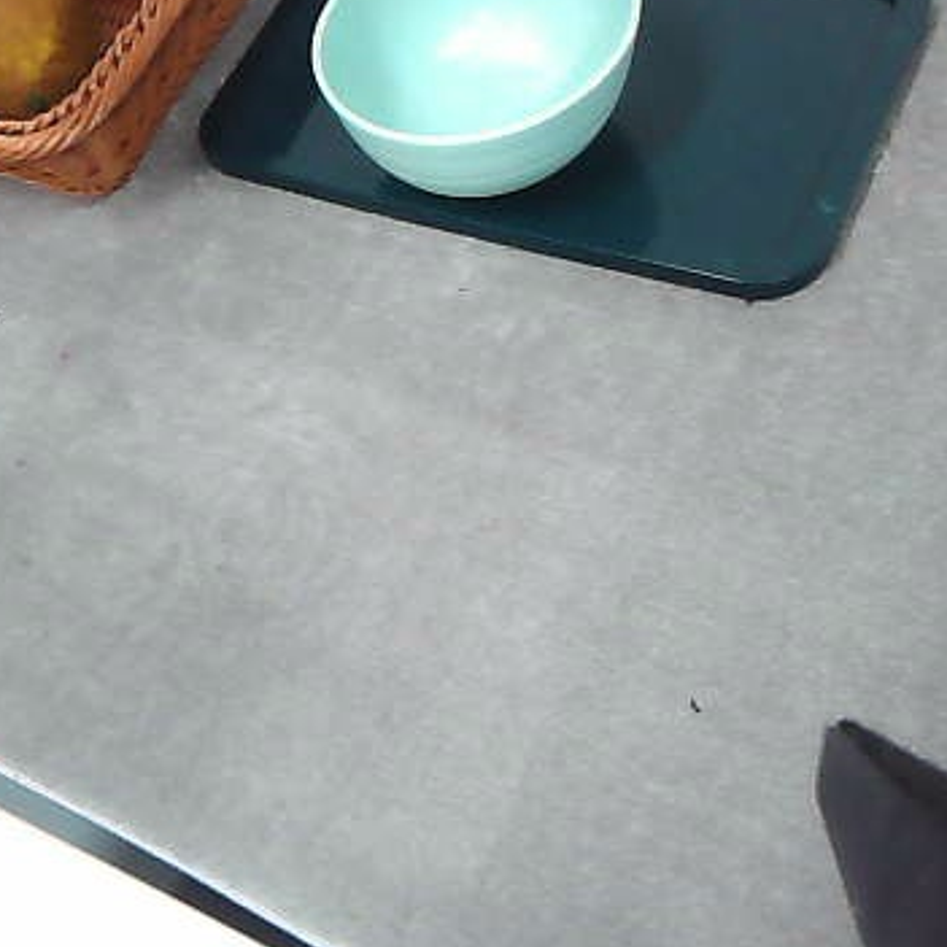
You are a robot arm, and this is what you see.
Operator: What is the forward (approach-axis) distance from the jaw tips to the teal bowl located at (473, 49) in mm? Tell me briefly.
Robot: 420 millimetres or so.
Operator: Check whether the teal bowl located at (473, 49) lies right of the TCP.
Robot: Yep
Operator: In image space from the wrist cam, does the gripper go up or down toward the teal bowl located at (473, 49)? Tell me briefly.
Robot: Nudge it up.
